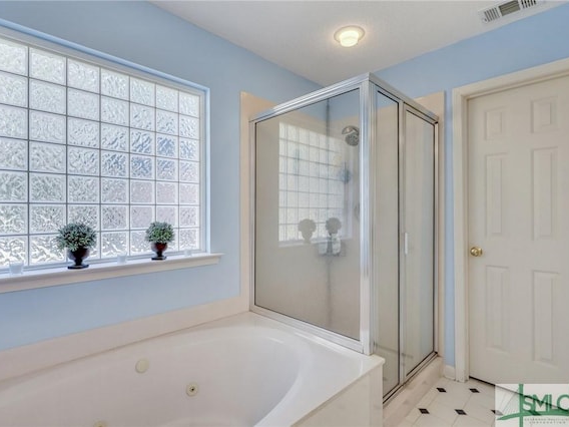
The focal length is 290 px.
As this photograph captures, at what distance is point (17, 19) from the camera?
131 cm

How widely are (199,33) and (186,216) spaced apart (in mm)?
1221

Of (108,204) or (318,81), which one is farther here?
(318,81)

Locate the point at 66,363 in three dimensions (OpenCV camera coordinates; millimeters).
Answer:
(-1068, 733, 1406)

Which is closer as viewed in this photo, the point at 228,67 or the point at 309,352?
the point at 309,352

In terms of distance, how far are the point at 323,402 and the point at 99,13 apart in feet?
7.11

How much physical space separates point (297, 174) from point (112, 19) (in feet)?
4.52

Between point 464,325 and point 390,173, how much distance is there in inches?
49.9

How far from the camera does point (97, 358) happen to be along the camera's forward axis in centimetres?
146

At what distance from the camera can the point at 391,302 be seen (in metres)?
1.78

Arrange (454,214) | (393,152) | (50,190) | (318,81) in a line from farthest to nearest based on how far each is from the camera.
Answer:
(318,81), (454,214), (393,152), (50,190)

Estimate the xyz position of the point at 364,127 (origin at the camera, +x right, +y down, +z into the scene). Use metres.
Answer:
(0.43, -0.47, 1.61)

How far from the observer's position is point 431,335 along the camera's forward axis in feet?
7.28

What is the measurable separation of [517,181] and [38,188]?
9.16ft

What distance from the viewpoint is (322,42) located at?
212 cm

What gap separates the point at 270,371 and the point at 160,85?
1866mm

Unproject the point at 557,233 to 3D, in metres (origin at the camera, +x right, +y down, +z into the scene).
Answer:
(1.66, 0.12, 1.82)

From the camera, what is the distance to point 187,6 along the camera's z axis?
1.73m

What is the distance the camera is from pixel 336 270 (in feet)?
6.15

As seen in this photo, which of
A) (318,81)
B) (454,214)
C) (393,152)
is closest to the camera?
(393,152)

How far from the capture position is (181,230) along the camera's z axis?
196cm

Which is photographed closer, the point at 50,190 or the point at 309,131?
the point at 50,190

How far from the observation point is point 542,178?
6.12ft
